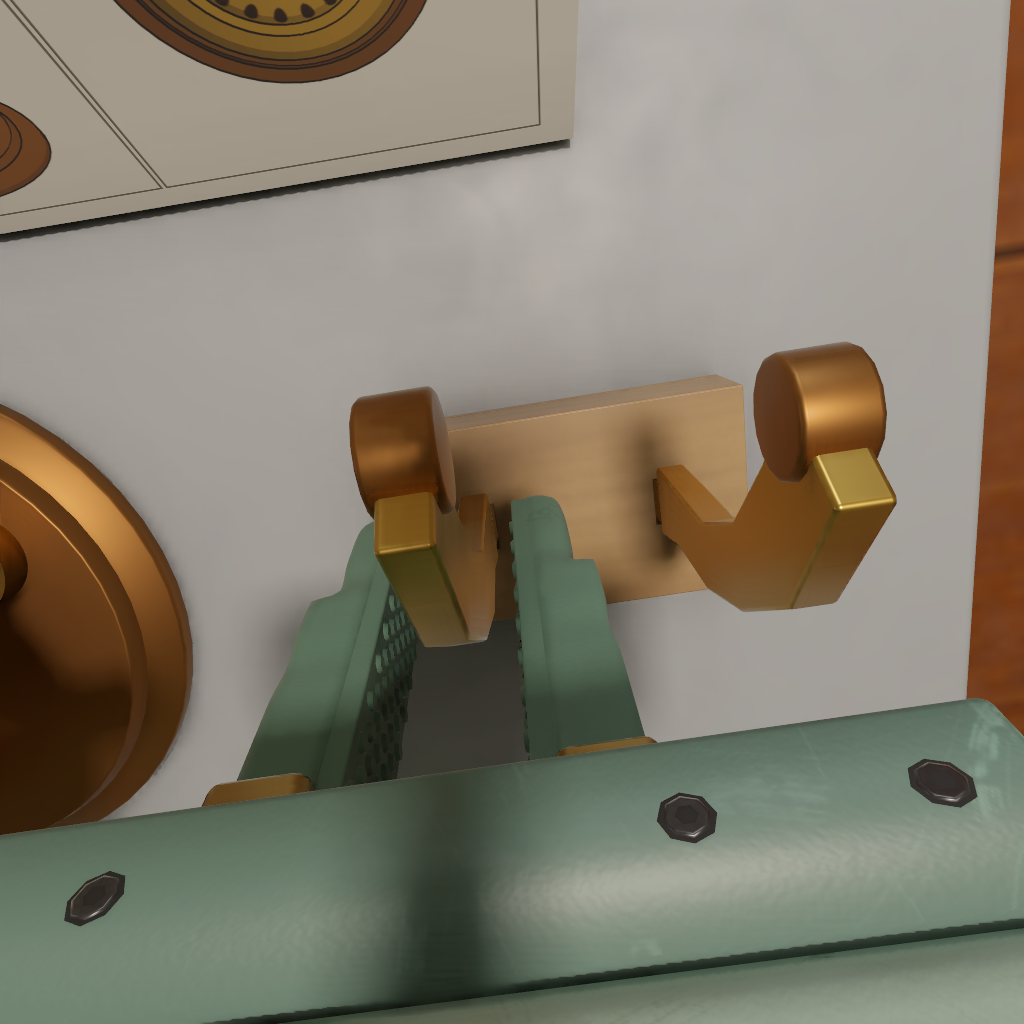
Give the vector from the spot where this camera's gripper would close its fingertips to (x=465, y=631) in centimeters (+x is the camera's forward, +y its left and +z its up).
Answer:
(-4.9, -0.3, -1.0)

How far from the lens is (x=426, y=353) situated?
206mm

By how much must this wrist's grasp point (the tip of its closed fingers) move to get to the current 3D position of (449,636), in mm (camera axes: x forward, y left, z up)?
(-49, -1, -11)

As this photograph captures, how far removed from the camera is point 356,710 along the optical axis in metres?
0.094

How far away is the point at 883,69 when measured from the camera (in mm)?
185

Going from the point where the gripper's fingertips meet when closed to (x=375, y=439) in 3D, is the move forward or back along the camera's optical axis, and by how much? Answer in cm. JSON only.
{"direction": "back", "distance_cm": 6.5}

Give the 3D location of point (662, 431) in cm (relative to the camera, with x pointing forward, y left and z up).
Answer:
(19.1, -4.2, 2.2)

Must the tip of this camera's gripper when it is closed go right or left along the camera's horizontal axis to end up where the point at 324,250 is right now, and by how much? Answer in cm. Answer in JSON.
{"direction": "left", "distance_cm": 4.4}

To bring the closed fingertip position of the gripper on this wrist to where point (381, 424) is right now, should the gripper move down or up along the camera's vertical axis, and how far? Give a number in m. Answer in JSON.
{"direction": "up", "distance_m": 0.019}

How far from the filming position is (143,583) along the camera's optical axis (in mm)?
218

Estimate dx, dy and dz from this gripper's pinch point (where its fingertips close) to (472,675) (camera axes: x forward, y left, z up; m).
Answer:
(0.089, 0.004, -0.050)

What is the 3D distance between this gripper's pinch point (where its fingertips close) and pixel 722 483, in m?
0.084

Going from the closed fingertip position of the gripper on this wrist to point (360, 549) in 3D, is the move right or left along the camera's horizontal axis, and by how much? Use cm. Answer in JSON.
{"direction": "left", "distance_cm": 2.0}

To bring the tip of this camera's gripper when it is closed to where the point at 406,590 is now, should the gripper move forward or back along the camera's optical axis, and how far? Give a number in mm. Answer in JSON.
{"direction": "back", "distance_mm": 61}

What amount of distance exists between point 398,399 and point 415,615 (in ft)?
0.100

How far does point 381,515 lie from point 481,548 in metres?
0.067

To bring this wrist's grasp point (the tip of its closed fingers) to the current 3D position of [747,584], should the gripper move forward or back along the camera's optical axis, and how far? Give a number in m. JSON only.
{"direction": "back", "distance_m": 0.029}

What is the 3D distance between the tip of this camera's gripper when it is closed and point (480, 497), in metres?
0.040

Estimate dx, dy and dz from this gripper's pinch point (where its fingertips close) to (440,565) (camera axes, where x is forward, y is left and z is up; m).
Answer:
(-0.064, -0.001, 0.001)
